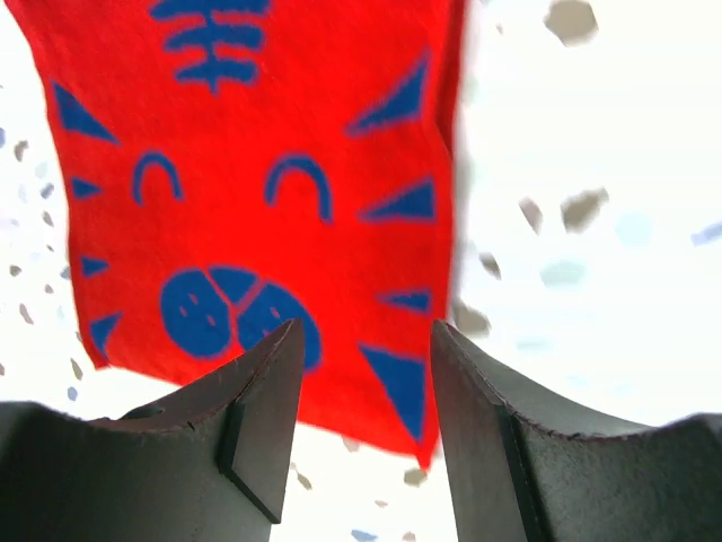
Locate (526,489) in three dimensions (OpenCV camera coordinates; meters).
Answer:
(0.021, 0.029, 0.060)

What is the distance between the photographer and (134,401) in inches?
12.66

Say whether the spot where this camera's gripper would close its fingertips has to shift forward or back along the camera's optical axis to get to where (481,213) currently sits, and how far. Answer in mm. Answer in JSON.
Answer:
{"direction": "forward", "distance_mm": 44}

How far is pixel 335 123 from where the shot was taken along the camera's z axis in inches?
7.94

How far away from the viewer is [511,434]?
0.066 metres

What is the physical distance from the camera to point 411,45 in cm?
18.1

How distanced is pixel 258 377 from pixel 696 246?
0.547 ft

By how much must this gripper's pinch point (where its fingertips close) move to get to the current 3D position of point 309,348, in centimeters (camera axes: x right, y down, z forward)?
(-3.1, 2.0, 8.9)

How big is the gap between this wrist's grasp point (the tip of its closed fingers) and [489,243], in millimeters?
78

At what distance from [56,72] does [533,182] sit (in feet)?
0.925

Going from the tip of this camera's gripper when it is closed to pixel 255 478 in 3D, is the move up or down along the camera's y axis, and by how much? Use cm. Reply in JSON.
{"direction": "down", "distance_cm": 2.2}

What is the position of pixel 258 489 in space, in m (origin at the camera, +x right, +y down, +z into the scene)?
(-0.023, 0.044, 0.091)

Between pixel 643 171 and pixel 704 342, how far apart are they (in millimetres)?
72

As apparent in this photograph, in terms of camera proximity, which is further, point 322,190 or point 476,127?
point 322,190

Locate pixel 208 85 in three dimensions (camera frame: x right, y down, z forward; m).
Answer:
(-0.082, -0.097, 0.223)

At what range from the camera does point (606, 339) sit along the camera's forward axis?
0.186 metres

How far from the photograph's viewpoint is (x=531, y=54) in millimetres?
171

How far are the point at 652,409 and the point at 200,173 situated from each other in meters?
0.245

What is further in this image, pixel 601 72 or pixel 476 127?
pixel 476 127

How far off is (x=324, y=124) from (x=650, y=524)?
0.638 ft

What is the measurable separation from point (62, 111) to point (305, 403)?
23.3 centimetres

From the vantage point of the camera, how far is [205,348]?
268 millimetres

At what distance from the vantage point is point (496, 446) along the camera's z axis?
0.073m

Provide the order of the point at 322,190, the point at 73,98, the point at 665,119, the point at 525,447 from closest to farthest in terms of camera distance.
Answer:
the point at 525,447
the point at 665,119
the point at 322,190
the point at 73,98

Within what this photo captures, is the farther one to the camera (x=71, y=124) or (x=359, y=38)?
(x=71, y=124)

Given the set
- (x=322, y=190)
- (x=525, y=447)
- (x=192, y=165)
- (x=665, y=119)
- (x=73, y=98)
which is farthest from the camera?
(x=73, y=98)

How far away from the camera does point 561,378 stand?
198 millimetres
